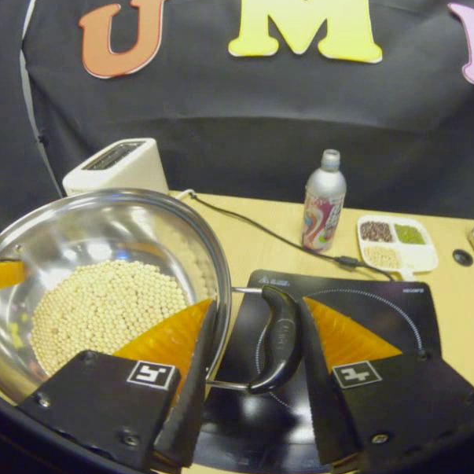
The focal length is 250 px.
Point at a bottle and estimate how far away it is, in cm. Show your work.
Pixel: (325, 200)
Opposite edges: (304, 199), (344, 202)
Size in pixels = √((344 - 304)² + (202 - 199)²) = 40 px
Real size ≈ 6.5 cm
Distance = focal length · real size / size in pixels = 250 · 6.5 / 40 = 40.6 cm
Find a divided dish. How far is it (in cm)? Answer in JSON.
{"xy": [428, 258], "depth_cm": 38.2}
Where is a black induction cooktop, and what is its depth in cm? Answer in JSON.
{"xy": [376, 309], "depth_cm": 28.1}
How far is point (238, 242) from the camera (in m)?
0.48
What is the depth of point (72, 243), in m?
0.21
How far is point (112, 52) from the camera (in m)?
0.48
